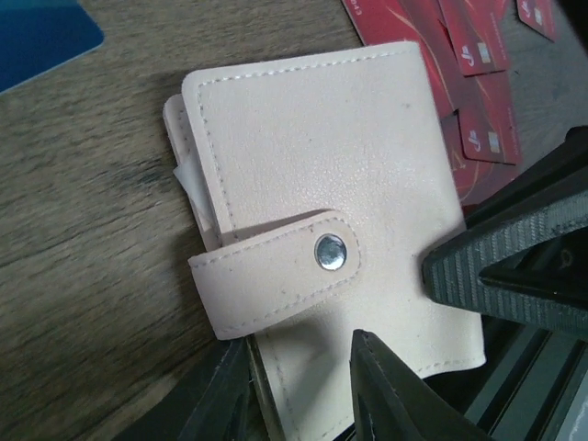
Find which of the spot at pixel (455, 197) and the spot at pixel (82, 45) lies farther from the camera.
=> spot at pixel (455, 197)
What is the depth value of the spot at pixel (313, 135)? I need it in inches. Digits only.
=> 3.8
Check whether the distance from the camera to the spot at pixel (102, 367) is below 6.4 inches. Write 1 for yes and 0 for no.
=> 1
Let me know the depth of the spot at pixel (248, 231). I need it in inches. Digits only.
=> 3.5
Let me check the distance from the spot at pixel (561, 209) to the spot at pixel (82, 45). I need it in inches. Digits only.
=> 5.1
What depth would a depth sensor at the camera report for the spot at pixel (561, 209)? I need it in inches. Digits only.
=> 3.7
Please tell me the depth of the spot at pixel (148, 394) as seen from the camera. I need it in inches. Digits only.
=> 3.4
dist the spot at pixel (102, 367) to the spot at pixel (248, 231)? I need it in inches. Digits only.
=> 1.8
